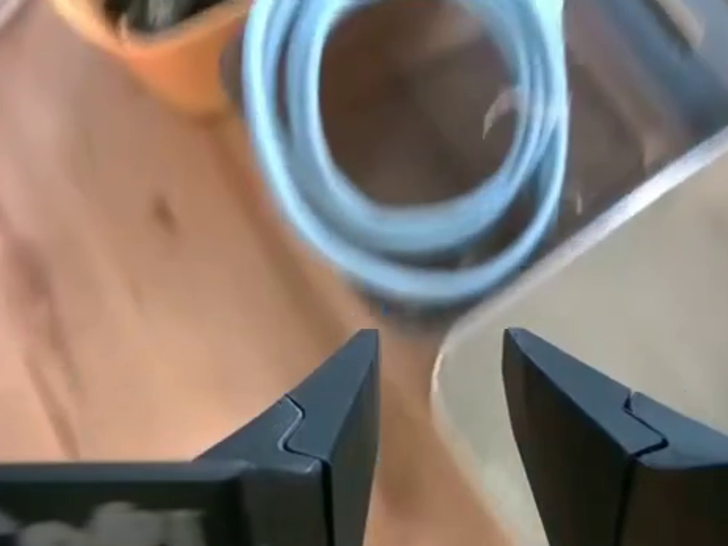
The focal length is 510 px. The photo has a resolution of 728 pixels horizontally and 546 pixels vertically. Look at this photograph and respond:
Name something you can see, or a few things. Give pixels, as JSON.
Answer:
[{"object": "coiled light-blue cable", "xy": [408, 131]}]

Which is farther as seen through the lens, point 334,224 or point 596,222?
point 596,222

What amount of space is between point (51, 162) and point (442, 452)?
24.3 cm

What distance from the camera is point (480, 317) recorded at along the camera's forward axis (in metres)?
0.251

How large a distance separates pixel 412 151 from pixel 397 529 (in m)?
0.186

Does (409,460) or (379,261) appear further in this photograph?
(409,460)

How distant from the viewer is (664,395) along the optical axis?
0.243 metres

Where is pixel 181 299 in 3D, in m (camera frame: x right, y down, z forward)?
(-0.088, 0.013, 0.256)

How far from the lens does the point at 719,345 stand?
0.813ft

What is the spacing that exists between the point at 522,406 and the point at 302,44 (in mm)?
143

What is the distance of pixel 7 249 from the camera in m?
0.261

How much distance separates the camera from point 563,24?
28.6 centimetres

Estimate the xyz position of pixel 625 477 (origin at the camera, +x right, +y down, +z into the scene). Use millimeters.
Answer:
(33, 26, 63)

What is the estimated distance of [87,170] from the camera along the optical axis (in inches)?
10.65

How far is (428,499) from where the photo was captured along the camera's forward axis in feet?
0.771

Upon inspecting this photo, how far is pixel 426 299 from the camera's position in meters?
0.188

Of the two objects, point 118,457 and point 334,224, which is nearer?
point 334,224

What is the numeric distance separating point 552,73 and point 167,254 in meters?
0.200
